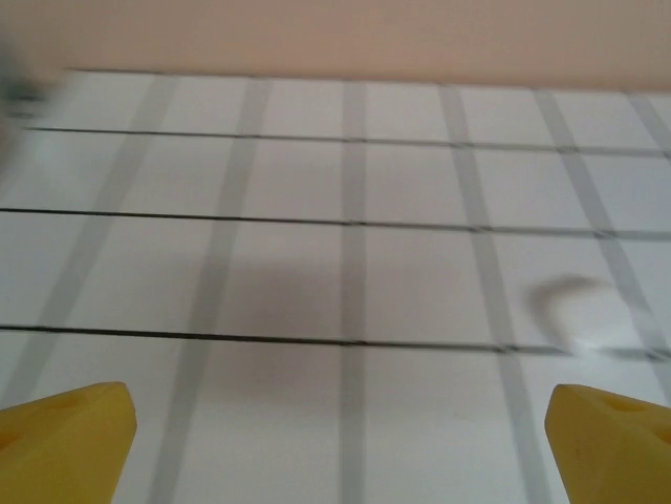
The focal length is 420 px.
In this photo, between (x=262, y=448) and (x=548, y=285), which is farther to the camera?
(x=548, y=285)

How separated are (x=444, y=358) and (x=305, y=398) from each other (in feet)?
0.297

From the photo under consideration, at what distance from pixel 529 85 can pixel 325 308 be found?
347 millimetres

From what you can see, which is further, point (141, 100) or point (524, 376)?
point (141, 100)

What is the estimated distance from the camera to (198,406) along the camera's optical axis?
24.4 cm

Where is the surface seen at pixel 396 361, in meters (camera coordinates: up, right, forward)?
(-0.068, 0.040, 0.262)

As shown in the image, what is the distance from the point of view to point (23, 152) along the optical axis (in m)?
0.372

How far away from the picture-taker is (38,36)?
1.374 ft

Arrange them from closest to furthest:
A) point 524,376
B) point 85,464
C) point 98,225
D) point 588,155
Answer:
point 85,464
point 524,376
point 98,225
point 588,155

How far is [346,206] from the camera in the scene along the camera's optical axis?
33.8 centimetres

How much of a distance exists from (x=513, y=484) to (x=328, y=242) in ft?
0.631

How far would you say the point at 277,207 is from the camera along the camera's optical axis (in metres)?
0.337

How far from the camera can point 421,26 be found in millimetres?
401

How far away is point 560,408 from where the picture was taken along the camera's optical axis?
90mm

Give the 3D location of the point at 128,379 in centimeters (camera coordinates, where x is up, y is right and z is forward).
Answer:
(-7.7, -12.6, 25.3)

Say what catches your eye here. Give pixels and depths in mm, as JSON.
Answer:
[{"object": "worktop", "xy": [315, 179], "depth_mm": 356}, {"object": "tiles", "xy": [346, 263], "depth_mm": 305}]

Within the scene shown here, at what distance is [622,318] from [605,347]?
2.9cm

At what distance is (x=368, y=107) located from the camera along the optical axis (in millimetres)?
416
